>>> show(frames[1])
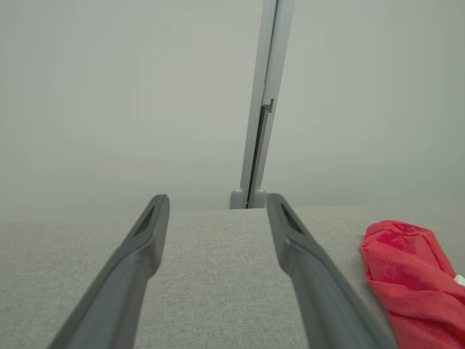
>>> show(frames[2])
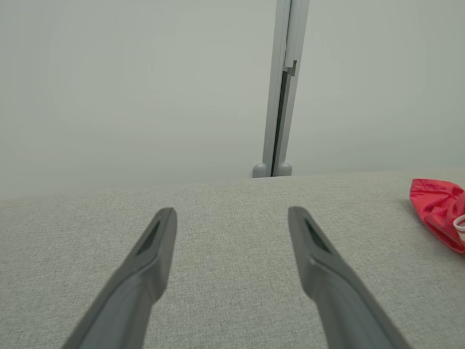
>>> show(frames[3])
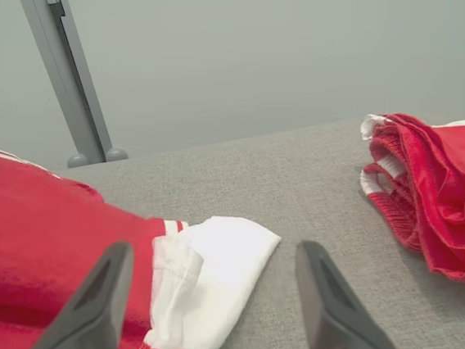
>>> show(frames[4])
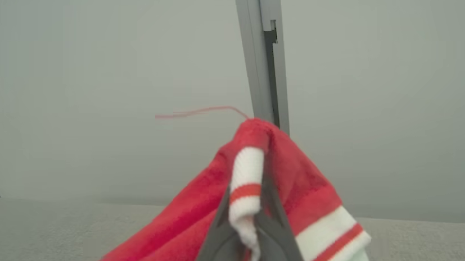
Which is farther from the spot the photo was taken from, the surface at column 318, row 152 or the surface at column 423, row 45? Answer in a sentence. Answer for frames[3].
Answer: In terms of distance to the camera, between the surface at column 318, row 152 and the surface at column 423, row 45 the larger belongs to the surface at column 423, row 45.
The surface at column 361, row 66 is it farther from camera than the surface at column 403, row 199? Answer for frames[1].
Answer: No.
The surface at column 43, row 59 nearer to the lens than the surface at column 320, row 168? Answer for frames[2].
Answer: Yes.
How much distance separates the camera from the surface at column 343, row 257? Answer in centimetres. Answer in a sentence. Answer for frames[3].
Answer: The surface at column 343, row 257 has a depth from the camera of 25.3 centimetres.
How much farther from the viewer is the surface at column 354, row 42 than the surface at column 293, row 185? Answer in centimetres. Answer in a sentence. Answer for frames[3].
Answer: Along the viewing axis, the surface at column 354, row 42 lies beyond the surface at column 293, row 185 by 38.8 centimetres.
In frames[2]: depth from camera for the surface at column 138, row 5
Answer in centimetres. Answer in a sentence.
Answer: The distance between the lens and the surface at column 138, row 5 is 58.7 centimetres.
